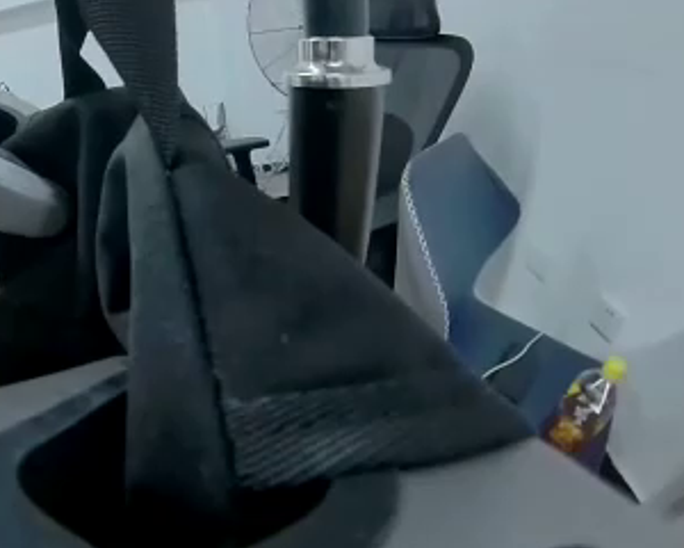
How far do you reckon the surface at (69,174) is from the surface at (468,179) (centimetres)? 68.7 cm.
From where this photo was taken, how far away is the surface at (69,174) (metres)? 0.103 m.
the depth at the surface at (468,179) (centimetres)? 67.8 cm.
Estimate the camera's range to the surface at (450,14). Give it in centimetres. 113.7 cm.
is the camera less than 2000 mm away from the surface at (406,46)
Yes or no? Yes.
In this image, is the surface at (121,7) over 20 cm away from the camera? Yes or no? No.
